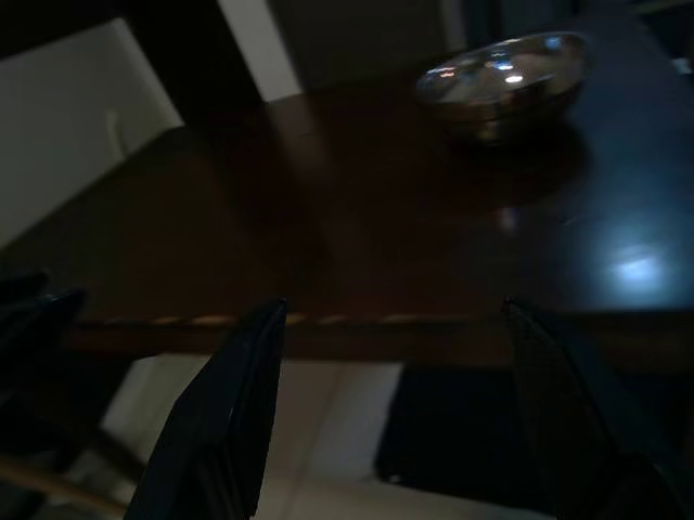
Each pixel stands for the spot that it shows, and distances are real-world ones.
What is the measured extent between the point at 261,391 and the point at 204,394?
13 mm

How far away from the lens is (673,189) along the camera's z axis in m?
0.306

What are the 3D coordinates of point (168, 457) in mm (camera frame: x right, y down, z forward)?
(-26, 30, 64)

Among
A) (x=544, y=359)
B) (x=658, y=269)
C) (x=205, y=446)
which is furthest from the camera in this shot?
(x=658, y=269)

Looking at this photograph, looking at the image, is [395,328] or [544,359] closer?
[544,359]

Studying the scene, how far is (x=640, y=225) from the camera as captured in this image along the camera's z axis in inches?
11.42

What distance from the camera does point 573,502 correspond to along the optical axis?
0.073 metres

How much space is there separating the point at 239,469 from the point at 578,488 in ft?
0.185

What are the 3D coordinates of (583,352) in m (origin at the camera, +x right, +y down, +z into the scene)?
(0.044, 0.019, 0.080)

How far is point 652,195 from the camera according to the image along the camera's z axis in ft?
1.010

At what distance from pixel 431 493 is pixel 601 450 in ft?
2.825

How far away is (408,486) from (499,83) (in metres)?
0.732

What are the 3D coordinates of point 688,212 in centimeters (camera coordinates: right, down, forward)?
(22.4, -2.6, 28.3)

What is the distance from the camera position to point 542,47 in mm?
421

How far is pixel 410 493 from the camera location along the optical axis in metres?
0.819

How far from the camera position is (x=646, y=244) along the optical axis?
27.6 centimetres

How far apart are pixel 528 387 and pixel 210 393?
2.54 inches

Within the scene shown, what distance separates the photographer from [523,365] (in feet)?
0.313

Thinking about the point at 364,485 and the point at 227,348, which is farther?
the point at 364,485

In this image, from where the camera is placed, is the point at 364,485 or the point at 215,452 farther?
the point at 364,485

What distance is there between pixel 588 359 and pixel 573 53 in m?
0.405

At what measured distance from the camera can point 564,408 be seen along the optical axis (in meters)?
0.078

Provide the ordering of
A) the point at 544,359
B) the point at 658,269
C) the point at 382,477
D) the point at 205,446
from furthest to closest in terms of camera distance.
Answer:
the point at 382,477 > the point at 658,269 > the point at 544,359 > the point at 205,446
